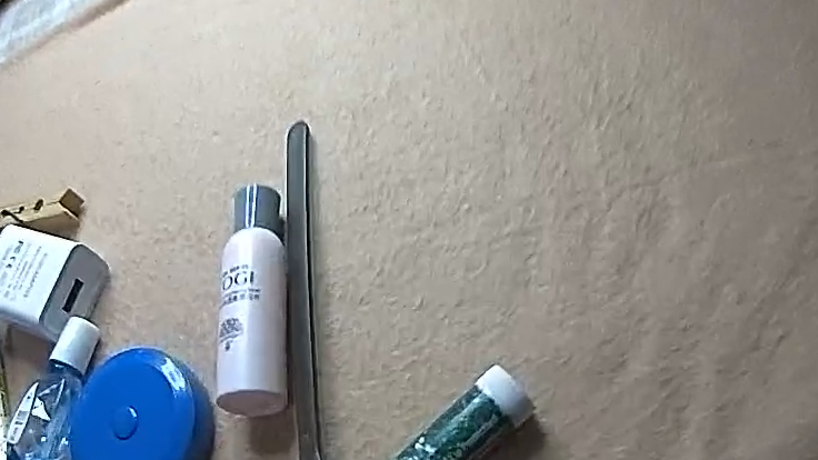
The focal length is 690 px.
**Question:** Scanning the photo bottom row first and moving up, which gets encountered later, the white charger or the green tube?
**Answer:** the white charger

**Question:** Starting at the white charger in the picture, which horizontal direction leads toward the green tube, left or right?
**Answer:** right

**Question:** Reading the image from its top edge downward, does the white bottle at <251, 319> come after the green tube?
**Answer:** no

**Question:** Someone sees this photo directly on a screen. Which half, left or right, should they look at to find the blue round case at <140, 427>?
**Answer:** left

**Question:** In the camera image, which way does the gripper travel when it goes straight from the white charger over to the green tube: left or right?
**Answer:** right

